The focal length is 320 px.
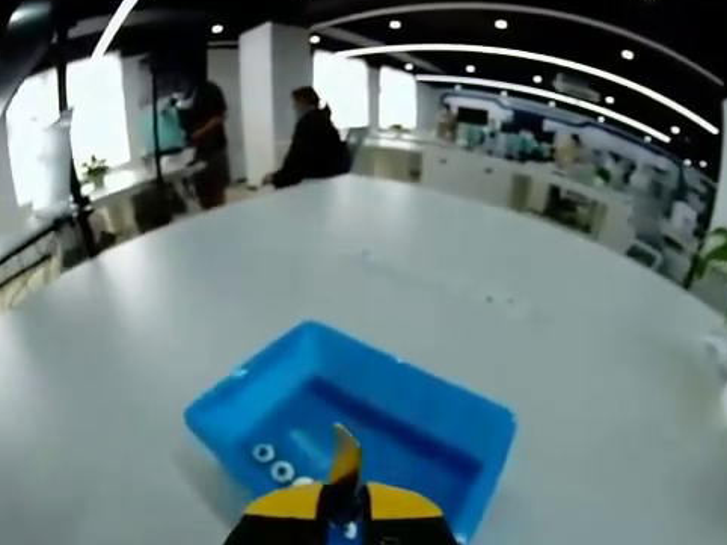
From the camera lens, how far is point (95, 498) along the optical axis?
12.3 cm

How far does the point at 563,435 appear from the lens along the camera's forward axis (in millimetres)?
206

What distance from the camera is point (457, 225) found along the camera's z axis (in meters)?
0.66

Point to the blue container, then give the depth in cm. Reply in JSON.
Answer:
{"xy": [353, 417], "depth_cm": 21.9}

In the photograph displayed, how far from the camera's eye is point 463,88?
4738 millimetres

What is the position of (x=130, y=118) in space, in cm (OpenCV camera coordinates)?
(-273.6, -204.6, 282.0)

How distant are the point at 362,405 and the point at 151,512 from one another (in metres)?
0.18

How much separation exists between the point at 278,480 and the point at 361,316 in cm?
20.4

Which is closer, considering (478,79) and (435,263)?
(435,263)

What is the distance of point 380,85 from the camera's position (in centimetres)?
484.8

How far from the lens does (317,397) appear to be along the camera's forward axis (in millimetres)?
234

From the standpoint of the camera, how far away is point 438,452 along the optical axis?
0.19 meters

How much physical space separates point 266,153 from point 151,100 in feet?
7.58

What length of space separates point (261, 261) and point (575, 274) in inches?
21.32

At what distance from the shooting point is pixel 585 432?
0.21 meters

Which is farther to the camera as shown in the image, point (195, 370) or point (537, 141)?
point (537, 141)

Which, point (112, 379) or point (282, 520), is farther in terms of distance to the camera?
point (112, 379)

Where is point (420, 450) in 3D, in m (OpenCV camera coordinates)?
(0.041, 0.122, 0.195)
